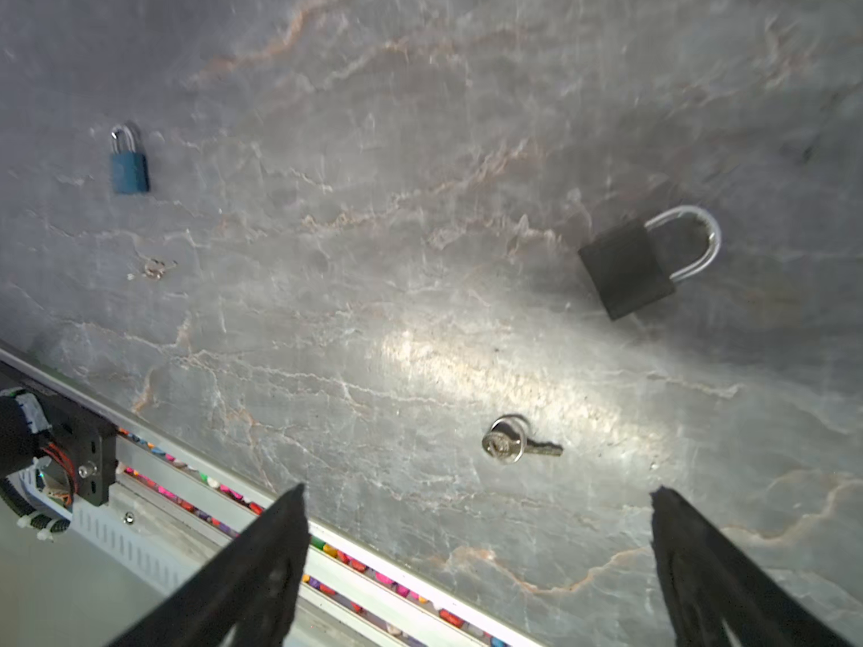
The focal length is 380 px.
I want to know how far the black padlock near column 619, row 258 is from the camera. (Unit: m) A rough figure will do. Around 0.16 m
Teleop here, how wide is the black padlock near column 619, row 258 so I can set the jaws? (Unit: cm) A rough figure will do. Around 3 cm
